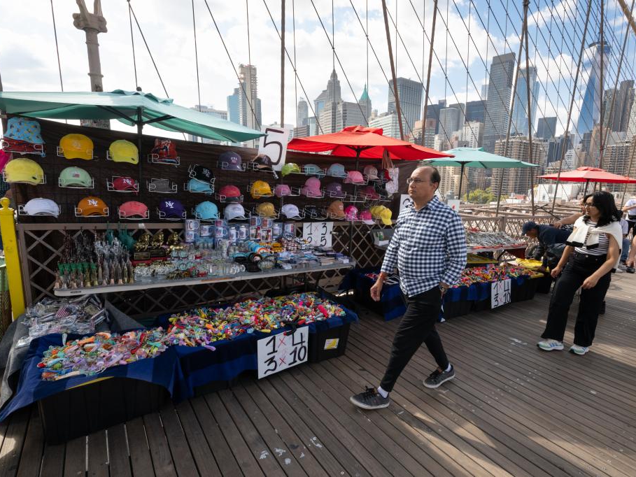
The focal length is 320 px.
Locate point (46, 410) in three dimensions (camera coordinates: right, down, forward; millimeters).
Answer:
(-2018, 1280, 2399)

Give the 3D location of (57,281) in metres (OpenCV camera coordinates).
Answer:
(-2.51, 0.41, 3.11)

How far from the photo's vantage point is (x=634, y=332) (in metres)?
5.17

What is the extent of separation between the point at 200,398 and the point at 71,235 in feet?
8.94

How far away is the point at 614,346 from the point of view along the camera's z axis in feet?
15.3

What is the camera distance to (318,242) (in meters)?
5.71

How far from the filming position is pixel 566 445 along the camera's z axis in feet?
9.08

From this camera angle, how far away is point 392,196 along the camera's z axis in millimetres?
6985

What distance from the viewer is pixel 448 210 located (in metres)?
2.80

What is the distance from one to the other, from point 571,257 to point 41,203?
20.9 ft

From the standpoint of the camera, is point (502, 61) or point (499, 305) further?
point (502, 61)

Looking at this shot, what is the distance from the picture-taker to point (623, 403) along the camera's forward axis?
11.1 feet

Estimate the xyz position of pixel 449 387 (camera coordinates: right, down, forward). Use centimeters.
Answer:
(142, 160, 352)

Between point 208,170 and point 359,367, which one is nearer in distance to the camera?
point 359,367

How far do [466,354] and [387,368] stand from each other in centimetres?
184

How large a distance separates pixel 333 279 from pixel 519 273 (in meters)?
3.62

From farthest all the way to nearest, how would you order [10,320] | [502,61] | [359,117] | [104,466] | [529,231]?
[502,61]
[359,117]
[529,231]
[10,320]
[104,466]

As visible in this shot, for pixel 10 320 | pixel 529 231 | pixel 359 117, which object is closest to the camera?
pixel 10 320

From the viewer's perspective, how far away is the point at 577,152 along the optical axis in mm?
16493

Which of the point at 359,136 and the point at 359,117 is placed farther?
the point at 359,117

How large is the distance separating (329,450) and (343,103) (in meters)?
9.63

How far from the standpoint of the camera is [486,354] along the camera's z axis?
4.31 m

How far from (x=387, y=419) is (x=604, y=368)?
3119mm
